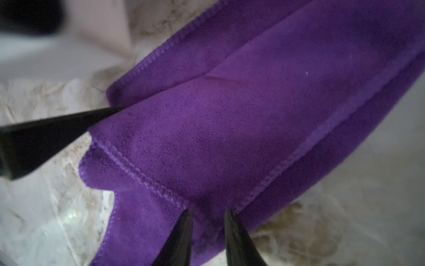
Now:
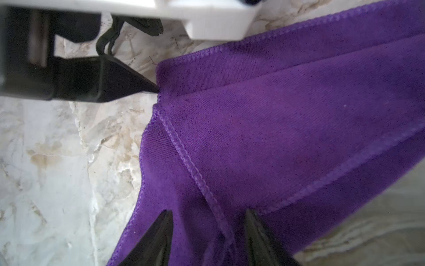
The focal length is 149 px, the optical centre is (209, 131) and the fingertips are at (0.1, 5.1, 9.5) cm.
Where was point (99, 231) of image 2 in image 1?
[63, 218]
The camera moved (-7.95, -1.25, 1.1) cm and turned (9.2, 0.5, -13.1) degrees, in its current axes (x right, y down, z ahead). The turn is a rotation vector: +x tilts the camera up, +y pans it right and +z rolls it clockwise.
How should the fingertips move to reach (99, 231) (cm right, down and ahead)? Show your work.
Match in image 1: (63, 218)
Lens distortion: small
With the camera's turn undone = (63, 218) rotated by (-9.2, -0.5, 13.1) degrees = (26, 213)
Shift in x = 26 - 99 = -73 px
Pixels from centre = 26 - 209 = -183 px
Depth = (focal length * move right - pixels from centre * move ahead) / shift = (149 * (-7.95) - (-183) * 1.1) / (-73) = (-1184.55 - (-201.3)) / (-73) = -983.25 / (-73) = 13.5 cm
Right of the camera ≈ -10.0 cm
Down from the camera ≈ 8.4 cm
Offset = (right, down, depth) - fingertips = (-10.0, 8.4, 13.5) - (0.1, 5.1, 9.5) = (-10.1, 3.3, 4.0) cm
Is that point where the fingertips would close? no
